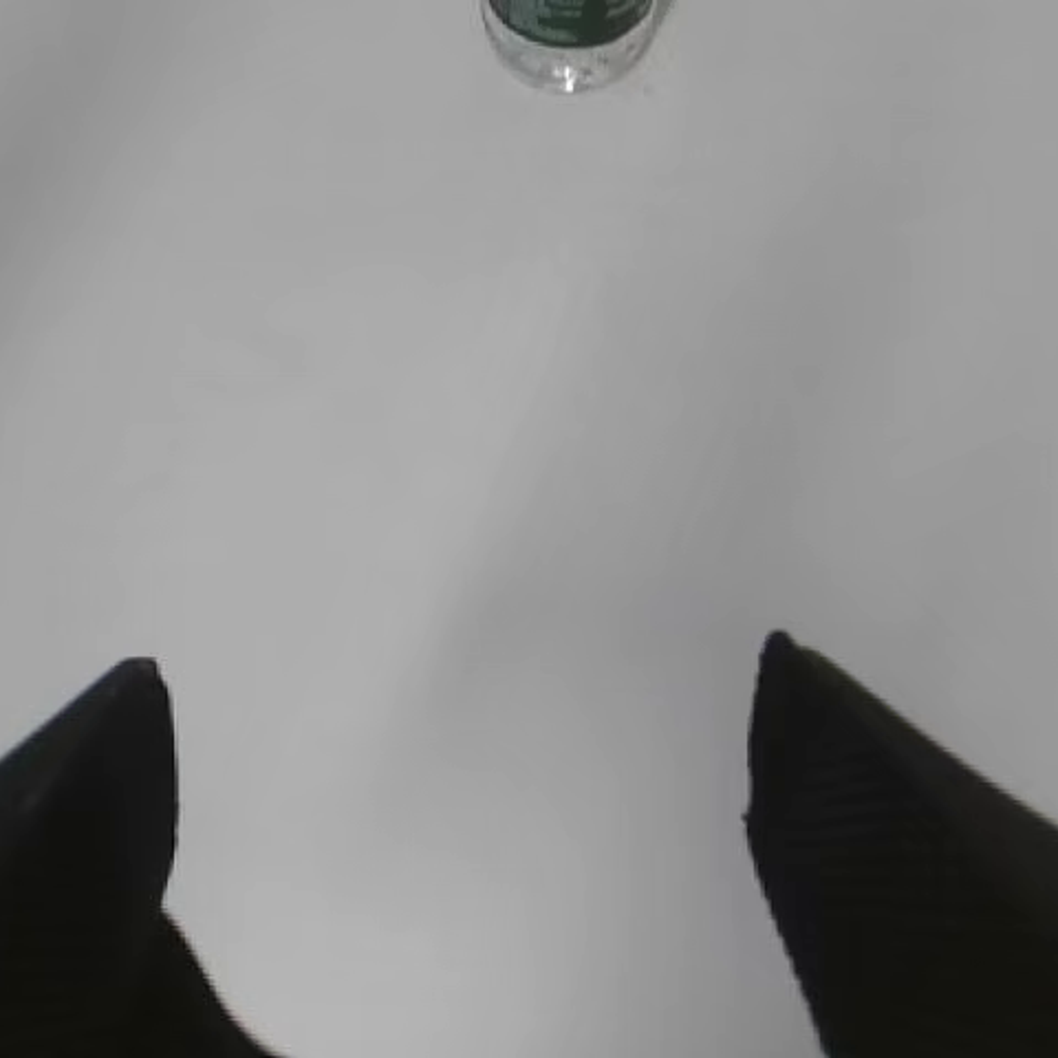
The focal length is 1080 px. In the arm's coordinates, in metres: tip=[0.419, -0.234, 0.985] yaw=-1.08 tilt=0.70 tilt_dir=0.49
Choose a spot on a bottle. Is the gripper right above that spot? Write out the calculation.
Bottle: pixel (571, 45)
Where the gripper would land: (452, 762)
Error right in the image ≈ 0.043 m
Error up in the image ≈ 0.235 m
Image right, in the arm's axes = (cos(yaw), sin(yaw)) = (cos(-1.08), sin(-1.08)) = (0.471, -0.882)
Image up, in the arm's axes = (-sin(yaw), cos(yaw)) = (0.882, 0.471)
Move = error right · image right + error up · image up = 0.043 · (0.471, -0.882) + 0.235 · (0.882, 0.471) = (0.228, 0.073) m
New position = tip + move = (0.419, -0.234) + (0.228, 0.073) = (0.647, -0.161) m
Length of the move = √(0.228² + 0.073²) = 0.239 m
Lined up (within 0.02 m)? 0.239 ≥ 0.02, so no
